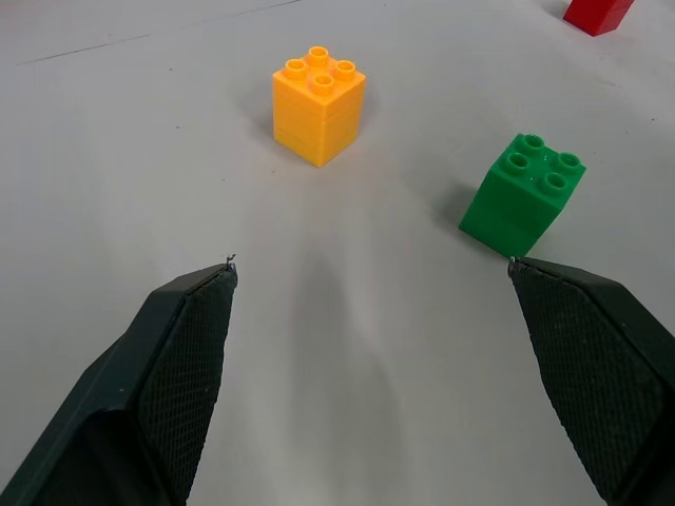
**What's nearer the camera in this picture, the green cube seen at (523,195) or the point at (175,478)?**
the point at (175,478)

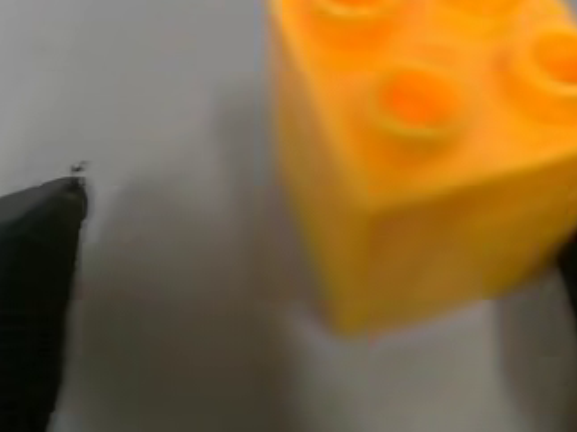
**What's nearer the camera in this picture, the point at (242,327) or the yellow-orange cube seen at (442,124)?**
the yellow-orange cube seen at (442,124)

